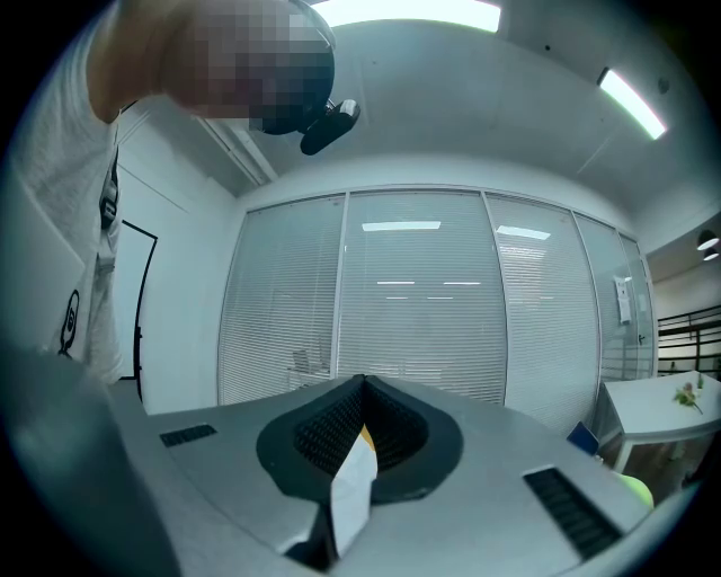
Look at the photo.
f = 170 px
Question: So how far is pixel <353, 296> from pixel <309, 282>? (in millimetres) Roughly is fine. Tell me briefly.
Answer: About 347 mm, straight-line.

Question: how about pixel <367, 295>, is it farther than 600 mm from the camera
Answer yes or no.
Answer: Yes.

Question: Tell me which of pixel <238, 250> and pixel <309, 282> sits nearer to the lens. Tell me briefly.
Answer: Pixel <309, 282>.

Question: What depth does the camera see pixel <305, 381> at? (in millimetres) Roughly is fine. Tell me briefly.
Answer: 1027 mm.

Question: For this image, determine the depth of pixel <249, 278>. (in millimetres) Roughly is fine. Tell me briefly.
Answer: 1304 mm from the camera.

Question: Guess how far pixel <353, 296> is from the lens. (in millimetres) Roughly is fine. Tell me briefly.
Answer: Around 1103 mm.

